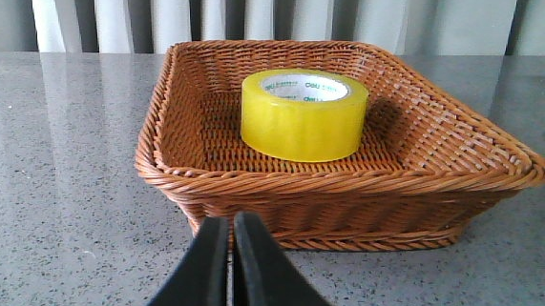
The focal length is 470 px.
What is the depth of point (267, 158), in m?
0.404
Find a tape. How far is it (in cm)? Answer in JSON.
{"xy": [302, 114], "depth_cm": 37.4}
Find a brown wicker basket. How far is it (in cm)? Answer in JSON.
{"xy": [433, 163], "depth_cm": 36.1}
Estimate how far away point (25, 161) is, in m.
0.409
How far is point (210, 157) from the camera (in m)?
0.403
